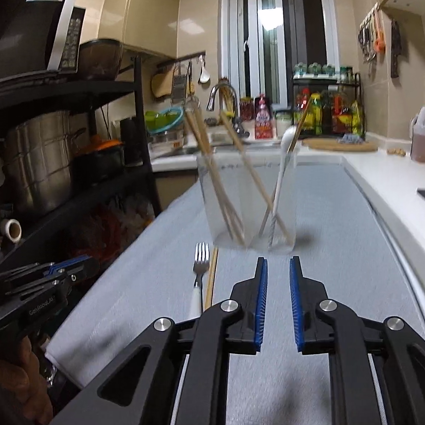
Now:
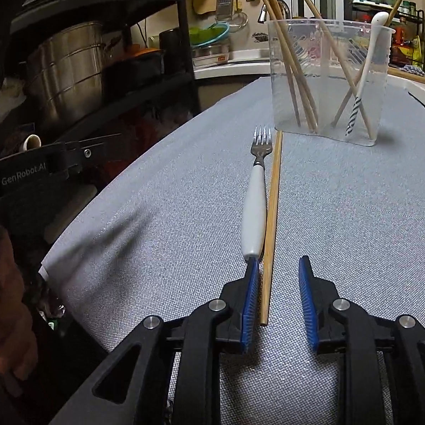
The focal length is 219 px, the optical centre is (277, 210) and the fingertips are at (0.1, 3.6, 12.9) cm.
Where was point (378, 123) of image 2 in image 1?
[293, 231]
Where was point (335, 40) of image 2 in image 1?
[251, 169]
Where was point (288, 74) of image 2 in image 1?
[218, 198]
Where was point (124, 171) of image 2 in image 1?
[99, 280]
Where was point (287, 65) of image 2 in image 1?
[217, 192]
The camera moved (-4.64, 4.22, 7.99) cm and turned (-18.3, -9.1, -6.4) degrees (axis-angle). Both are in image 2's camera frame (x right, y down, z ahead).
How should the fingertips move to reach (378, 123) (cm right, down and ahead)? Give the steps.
Same point in image 1: (293, 231)
Lens distortion: too large to triangulate
Depth by eye ≈ 23.6 cm
Right of the camera ≈ 12.5 cm
Down from the camera ≈ -10.9 cm
From the fingertips = (right, down, depth) - fingertips = (12.5, -10.9, 23.6) - (0.1, 3.6, 12.9) = (12.4, -14.5, 10.7) cm
Between the fingers? no
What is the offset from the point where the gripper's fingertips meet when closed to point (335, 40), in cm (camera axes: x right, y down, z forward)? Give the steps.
Same point in image 1: (251, 169)
Lens distortion: too large to triangulate
Depth by eye ≈ 17.9 cm
Right of the camera ≈ 6.4 cm
Down from the camera ≈ -18.7 cm
From the fingertips = (right, down, depth) - fingertips = (6.4, -18.7, 17.9) - (0.1, 3.6, 12.9) = (6.3, -22.3, 5.0) cm
Between the fingers? no
